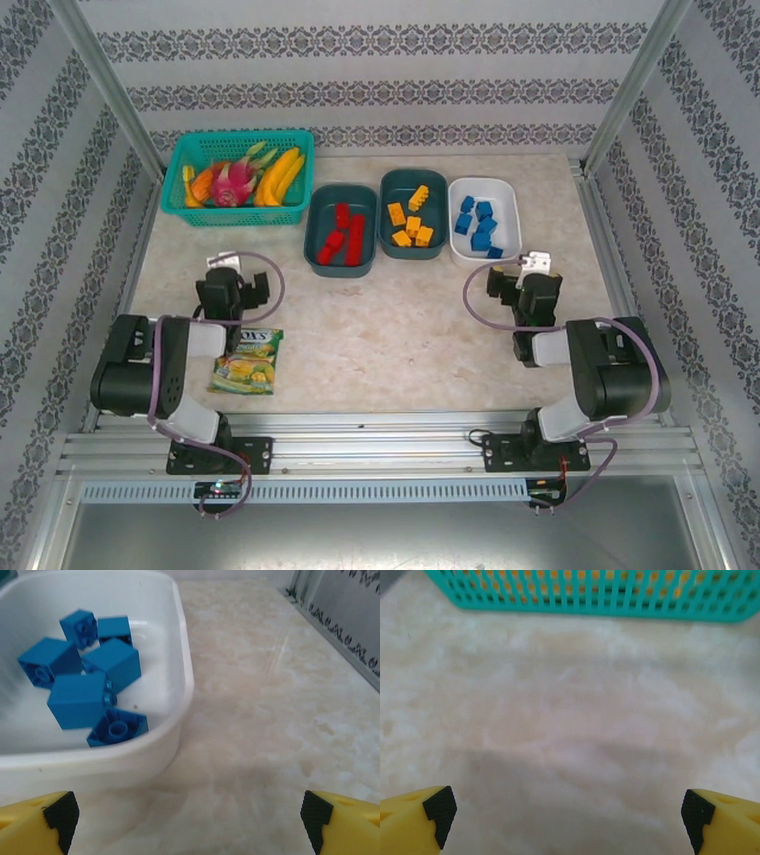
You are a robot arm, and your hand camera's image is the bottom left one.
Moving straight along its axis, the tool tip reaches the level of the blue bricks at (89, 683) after 4.1 inches.
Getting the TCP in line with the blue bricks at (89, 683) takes 3.0 inches to the left and 0.7 inches up.
